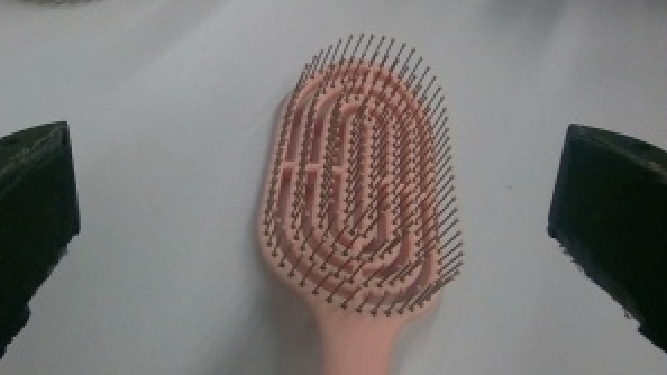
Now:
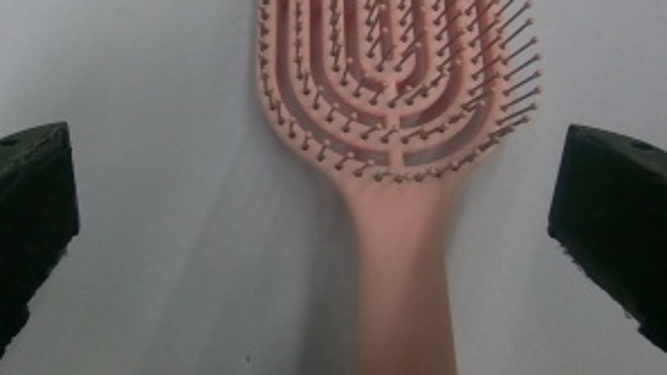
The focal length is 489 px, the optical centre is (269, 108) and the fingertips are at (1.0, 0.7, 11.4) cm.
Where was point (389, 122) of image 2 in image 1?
[355, 270]
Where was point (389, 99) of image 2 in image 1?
[356, 254]
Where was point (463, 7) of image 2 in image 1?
[412, 208]
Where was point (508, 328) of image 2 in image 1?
out of view
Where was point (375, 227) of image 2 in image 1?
[337, 345]
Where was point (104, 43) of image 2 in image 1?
[143, 172]
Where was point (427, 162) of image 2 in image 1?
[381, 304]
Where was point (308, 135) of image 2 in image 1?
[294, 267]
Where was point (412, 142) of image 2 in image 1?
[370, 288]
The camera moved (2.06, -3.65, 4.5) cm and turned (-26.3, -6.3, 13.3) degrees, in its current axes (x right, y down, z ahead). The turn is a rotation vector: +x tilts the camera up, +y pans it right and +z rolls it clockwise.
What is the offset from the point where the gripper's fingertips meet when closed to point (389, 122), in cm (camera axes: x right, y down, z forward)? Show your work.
In image 1: (355, 270)
Lens distortion: small
Without the rotation = (355, 270) rotated by (26.3, 6.3, -13.3) degrees = (417, 12)
Parallax in y = 12 - 122 = -110 px
Pixels from centre = 12 - 108 = -96 px
Depth = (focal length * move down - pixels from centre * move ahead) / parallax = (489 * (-3.65) - (-96) * 4.5) / (-110) = (-1784.85 - (-432)) / (-110) = -1352.85 / (-110) = 12.3 cm
Right of the camera = (x - centre x) * depth / focal length = (389 - 269) * 12.3 / 489 = 3.0 cm
Down from the camera = (y - centre y) * depth / focal length = (122 - 108) * 12.3 / 489 = 0.4 cm
From the fingertips = (right, down, depth) - fingertips = (3.0, 0.4, 12.3) - (1.0, 0.7, 11.4) = (2.0, -0.3, 0.9) cm
Between the fingers? maybe
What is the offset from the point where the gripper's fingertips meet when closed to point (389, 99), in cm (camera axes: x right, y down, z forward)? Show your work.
In image 1: (356, 254)
Lens distortion: small
Without the rotation = (356, 254) rotated by (26.3, 6.3, -13.3) degrees = (416, -3)
Parallax in y = -3 - 99 = -102 px
Pixels from centre = -3 - 108 = -111 px
Depth = (focal length * move down - pixels from centre * move ahead) / parallax = (489 * (-3.65) - (-111) * 4.5) / (-102) = (-1784.85 - (-499.5)) / (-102) = -1285.35 / (-102) = 12.6 cm
Right of the camera = (x - centre x) * depth / focal length = (389 - 269) * 12.6 / 489 = 3.1 cm
Down from the camera = (y - centre y) * depth / focal length = (99 - 108) * 12.6 / 489 = -0.2 cm
From the fingertips = (right, down, depth) - fingertips = (3.1, -0.2, 12.6) - (1.0, 0.7, 11.4) = (2.1, -0.9, 1.2) cm
Between the fingers? maybe
